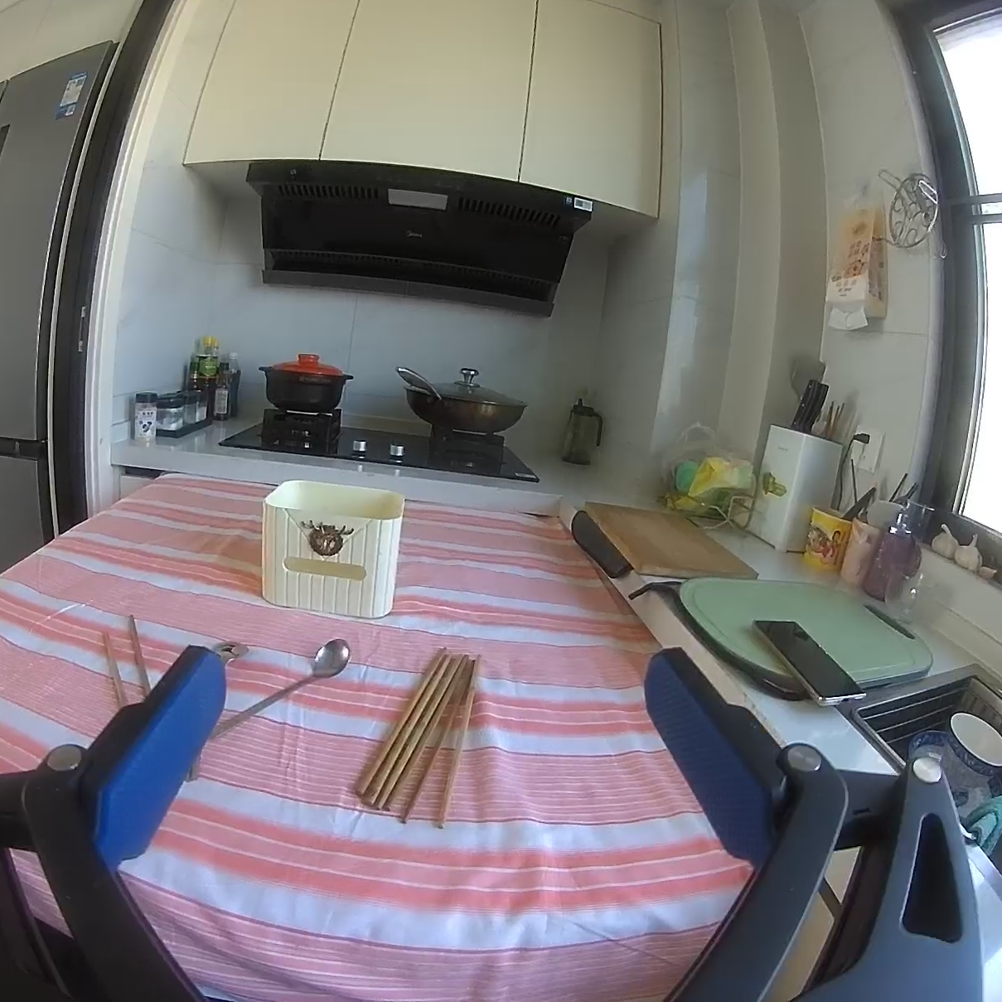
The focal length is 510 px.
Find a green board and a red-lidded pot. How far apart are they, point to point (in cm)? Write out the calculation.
Green board: pixel (839, 622), depth ≈ 51.0 cm
Red-lidded pot: pixel (306, 382), depth ≈ 122.6 cm
Difference across the image ≈ 97.8 cm
Depth difference = 122.6 − 51.0 = 71.6 cm
Straight-line distance = √(difference across the image² + depth difference²) = √(97.8² + 71.6²) = 121.2 cm
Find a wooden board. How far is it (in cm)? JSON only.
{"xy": [660, 544], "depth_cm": 75.0}
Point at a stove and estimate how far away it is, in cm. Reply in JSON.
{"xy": [283, 431], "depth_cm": 124.9}
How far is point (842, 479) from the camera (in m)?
0.813
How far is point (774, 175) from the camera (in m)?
0.815
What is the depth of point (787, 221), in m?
0.830
